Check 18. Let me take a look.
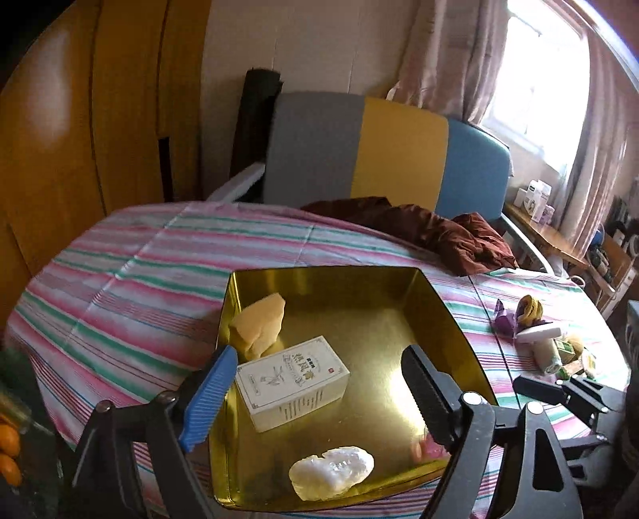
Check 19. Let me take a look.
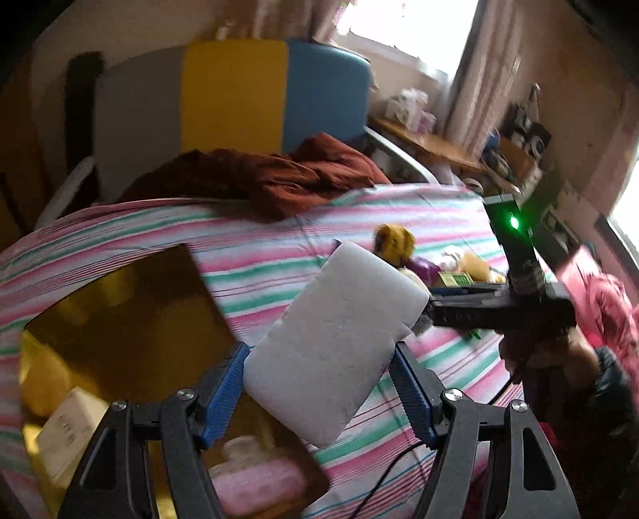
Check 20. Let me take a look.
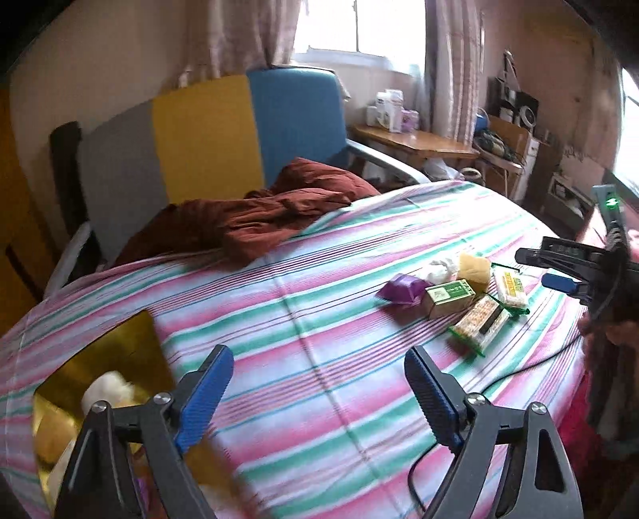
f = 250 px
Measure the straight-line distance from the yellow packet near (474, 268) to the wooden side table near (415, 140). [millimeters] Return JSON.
{"estimate_mm": 952}

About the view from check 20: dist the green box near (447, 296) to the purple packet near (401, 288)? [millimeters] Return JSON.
{"estimate_mm": 62}

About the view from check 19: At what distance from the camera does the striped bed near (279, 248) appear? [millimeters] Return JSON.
{"estimate_mm": 339}

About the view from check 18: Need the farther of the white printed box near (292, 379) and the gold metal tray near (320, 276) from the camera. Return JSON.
{"estimate": "gold metal tray"}

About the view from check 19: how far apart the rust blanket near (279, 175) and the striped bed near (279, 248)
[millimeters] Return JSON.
{"estimate_mm": 129}

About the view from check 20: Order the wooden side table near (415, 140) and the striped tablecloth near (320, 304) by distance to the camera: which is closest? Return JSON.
{"estimate": "striped tablecloth"}

